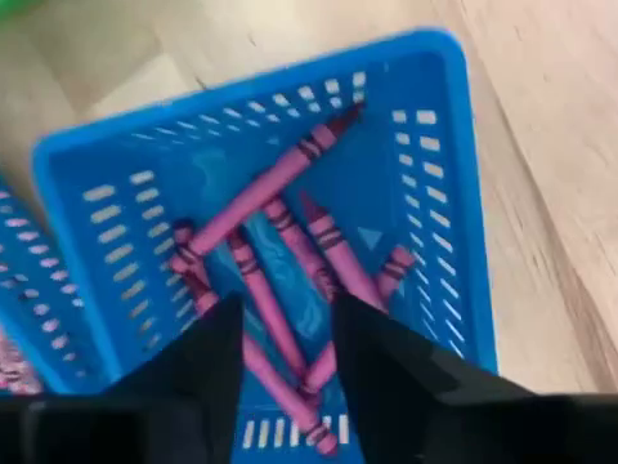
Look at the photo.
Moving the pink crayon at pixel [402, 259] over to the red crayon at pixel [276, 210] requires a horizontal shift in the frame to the left.
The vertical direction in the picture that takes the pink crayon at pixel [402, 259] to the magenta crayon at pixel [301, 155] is up.
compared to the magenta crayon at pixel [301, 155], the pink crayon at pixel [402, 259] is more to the right in this shot.
